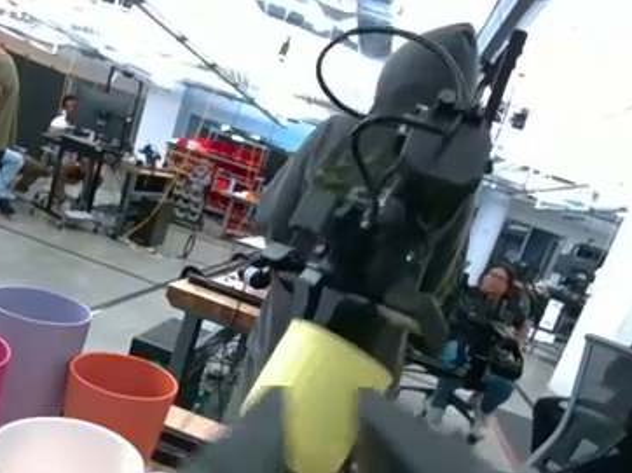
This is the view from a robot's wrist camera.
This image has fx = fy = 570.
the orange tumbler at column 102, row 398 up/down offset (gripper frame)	down 12.7 centimetres
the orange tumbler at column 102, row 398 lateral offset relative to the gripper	left 13.0 centimetres
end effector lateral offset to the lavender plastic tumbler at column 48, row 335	left 17.1 centimetres
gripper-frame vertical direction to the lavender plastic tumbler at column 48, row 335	down
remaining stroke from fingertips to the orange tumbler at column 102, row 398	24.4 centimetres
